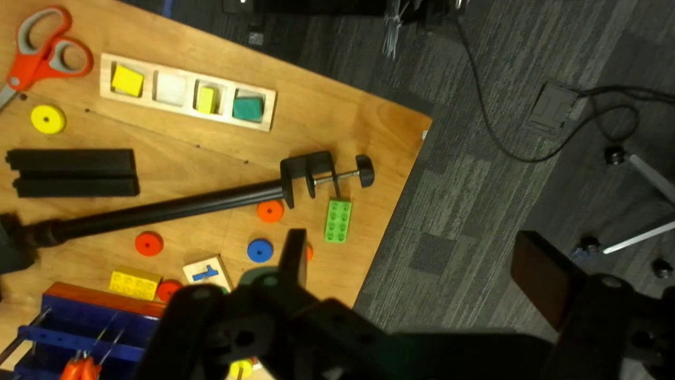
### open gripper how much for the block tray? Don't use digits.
fifty-four millimetres

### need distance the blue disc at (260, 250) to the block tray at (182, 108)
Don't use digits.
two hundred twenty-nine millimetres

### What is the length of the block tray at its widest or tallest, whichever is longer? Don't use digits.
two hundred twelve millimetres

